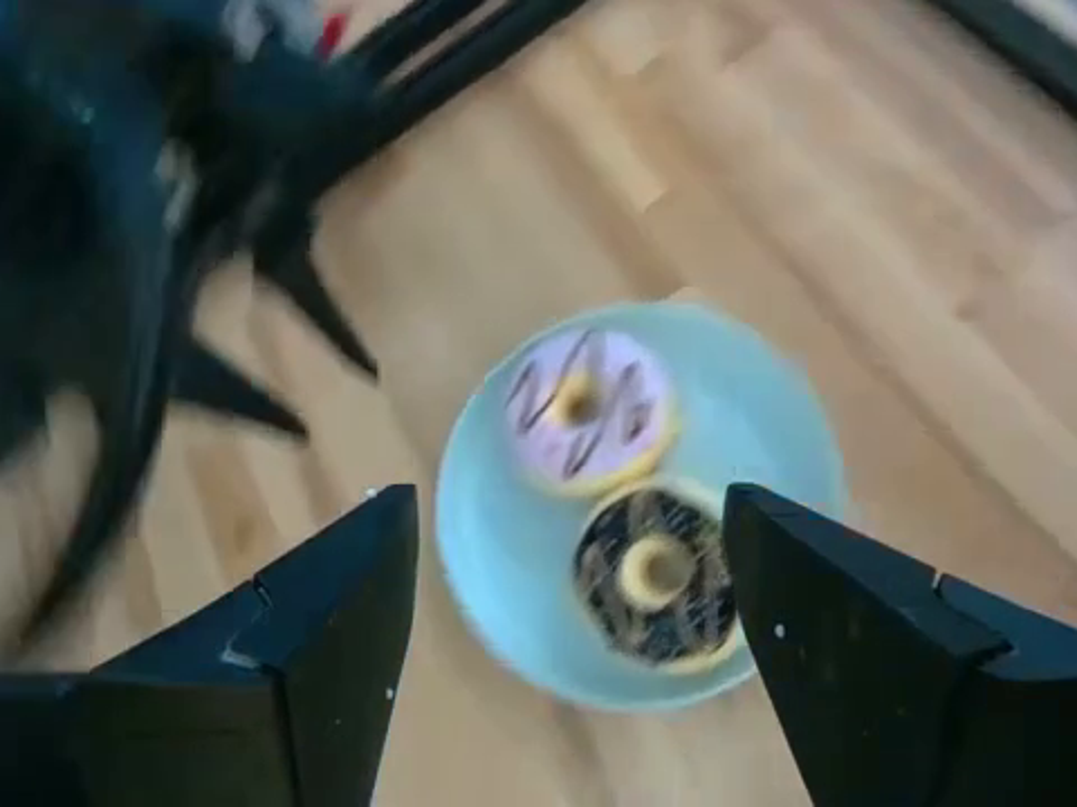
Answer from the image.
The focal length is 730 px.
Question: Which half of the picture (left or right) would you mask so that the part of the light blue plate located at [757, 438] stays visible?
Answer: left

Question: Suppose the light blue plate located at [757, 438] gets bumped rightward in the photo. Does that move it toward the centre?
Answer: no

